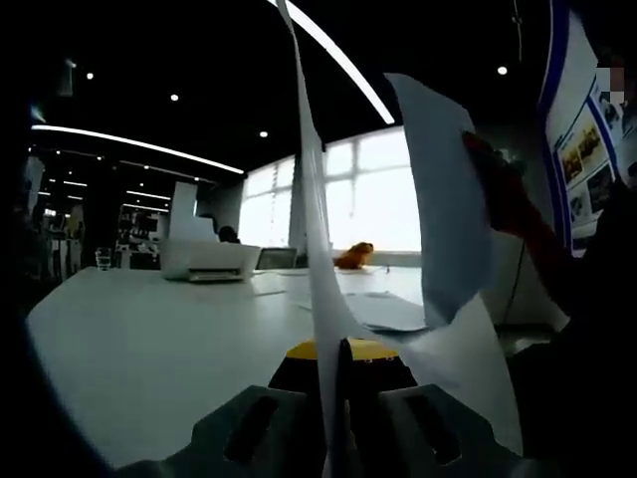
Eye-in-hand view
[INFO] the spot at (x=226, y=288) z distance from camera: 59.1 cm
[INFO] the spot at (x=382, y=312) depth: 43.3 cm
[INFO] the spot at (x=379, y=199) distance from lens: 269.0 cm
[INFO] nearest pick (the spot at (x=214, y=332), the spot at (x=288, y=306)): The spot at (x=214, y=332)
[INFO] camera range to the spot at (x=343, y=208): 298.6 cm
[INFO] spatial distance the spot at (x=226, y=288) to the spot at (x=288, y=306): 26.4 cm
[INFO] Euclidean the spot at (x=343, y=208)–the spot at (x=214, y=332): 280.6 cm
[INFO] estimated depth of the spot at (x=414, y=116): 20.7 cm
